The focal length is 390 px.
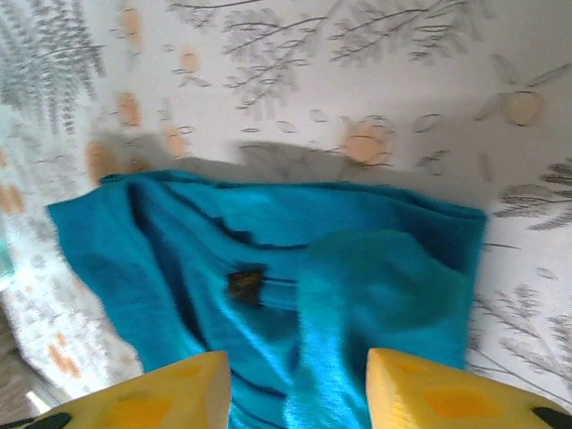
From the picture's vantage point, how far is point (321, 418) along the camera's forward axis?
0.384ft

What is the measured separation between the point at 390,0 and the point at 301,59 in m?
0.036

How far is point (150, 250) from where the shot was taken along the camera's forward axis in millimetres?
193

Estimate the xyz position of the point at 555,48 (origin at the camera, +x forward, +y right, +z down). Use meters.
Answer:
(0.094, 0.067, -0.041)

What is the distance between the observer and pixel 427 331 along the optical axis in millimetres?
109

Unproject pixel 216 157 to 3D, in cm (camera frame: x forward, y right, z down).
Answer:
(18.0, -3.2, -2.7)

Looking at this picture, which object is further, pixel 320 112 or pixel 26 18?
pixel 26 18

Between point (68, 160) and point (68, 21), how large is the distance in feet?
0.309

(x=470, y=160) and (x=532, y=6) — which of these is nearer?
(x=532, y=6)

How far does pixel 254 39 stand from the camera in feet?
0.481

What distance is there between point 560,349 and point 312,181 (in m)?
0.099

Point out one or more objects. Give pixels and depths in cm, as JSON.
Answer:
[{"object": "small dark label", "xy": [245, 281], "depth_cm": 15.7}]

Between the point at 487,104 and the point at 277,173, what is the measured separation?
0.082 metres

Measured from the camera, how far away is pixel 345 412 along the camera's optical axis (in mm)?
110

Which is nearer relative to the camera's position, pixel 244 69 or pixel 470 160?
pixel 470 160

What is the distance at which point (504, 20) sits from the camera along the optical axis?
99 millimetres

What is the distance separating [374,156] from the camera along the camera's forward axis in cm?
13.3

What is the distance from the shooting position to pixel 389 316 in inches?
4.31
